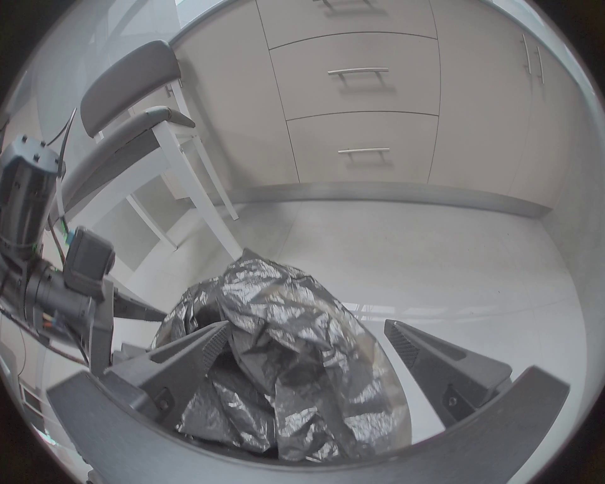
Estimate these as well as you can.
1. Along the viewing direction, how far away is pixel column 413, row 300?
327 mm
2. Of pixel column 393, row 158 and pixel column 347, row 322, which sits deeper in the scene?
pixel column 393, row 158
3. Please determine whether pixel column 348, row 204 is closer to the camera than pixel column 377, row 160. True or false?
false
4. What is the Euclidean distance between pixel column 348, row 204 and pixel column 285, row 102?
425 mm
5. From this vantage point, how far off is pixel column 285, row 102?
387 mm
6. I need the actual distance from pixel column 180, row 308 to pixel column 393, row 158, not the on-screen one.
599 mm
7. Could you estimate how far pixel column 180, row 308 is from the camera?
130 mm
